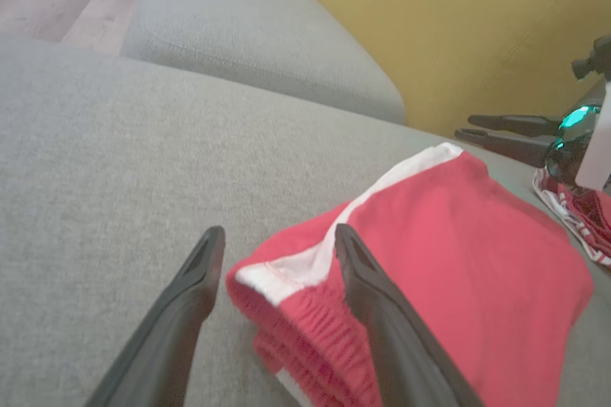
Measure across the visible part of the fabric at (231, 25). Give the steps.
Real size ≈ 50.0 cm
Endpoints: (139, 3), (374, 61)
Apparent size = √((374 - 139)² + (61 - 3)²) = 242 px
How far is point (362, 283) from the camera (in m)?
0.080
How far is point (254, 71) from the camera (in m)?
0.460
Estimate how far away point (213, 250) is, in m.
0.094
